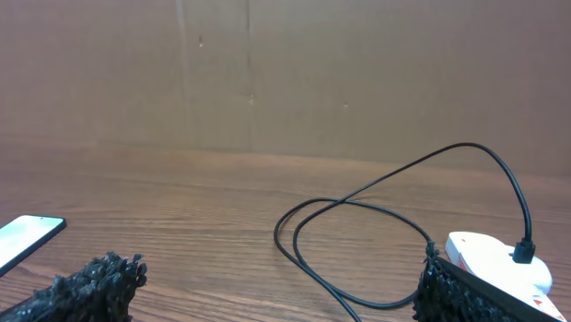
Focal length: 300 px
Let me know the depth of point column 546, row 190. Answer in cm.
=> 51.6 centimetres
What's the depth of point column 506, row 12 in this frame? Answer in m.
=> 0.484 metres
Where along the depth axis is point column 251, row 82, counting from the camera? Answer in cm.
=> 59.3 centimetres
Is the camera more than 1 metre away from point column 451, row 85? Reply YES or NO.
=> NO
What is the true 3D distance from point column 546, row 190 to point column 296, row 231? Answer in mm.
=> 449 millimetres
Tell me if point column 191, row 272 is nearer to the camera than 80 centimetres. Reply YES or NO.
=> YES
